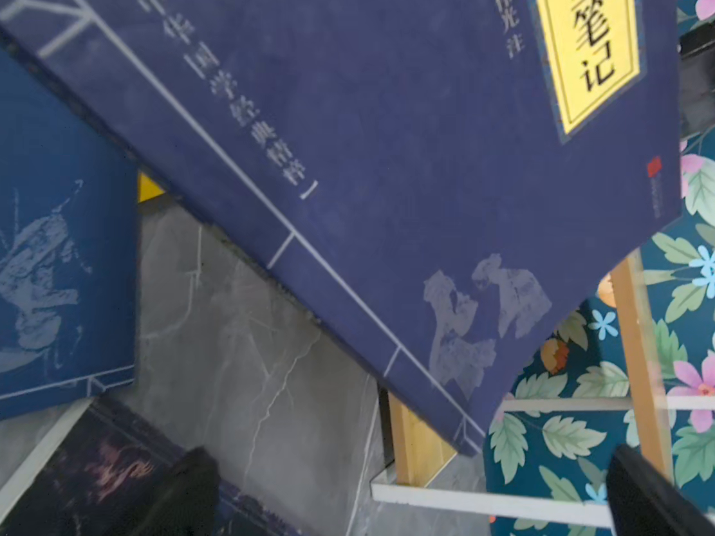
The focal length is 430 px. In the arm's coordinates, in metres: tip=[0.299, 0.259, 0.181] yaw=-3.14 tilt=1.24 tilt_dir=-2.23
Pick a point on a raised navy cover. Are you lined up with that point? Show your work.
Raised navy cover: pixel (329, 114)
Going straight down, the gripper lands at: (401, 466)
Error right in the picture ≈ -0.029 m
Error up in the picture ≈ 0.069 m
Picture right, in the arm's axes = (cos(yaw), sin(yaw)) = (cos(-3.14), sin(-3.14)) = (-1.000, -0.002)
Picture up, in the arm's axes = (-sin(yaw), cos(yaw)) = (0.002, -1.000)
Move = error right × picture right + error up × picture up = -0.029 × (-1.000, -0.002) + 0.069 × (0.002, -1.000) = (0.029, -0.069) m
New position = tip + move = (0.299, 0.259) + (0.029, -0.069) = (0.328, 0.190) m
Distance to move = √(0.029² + (-0.069)²) = 0.075 m
Lined up (within 0.02 m)? 0.075 ≥ 0.02, so no
